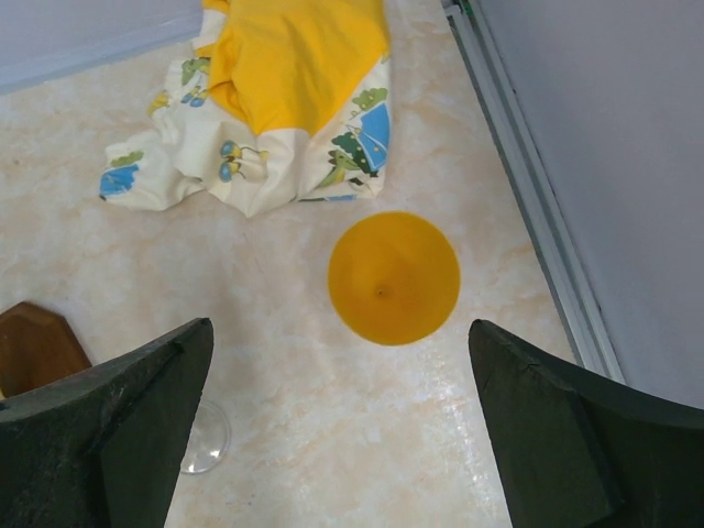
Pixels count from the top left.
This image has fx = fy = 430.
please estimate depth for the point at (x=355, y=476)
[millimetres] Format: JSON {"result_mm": 403}
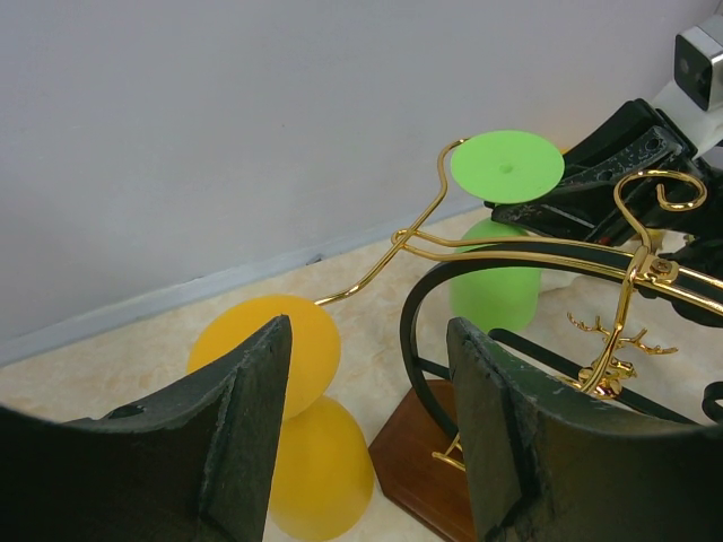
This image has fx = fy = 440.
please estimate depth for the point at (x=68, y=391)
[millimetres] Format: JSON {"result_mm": 485}
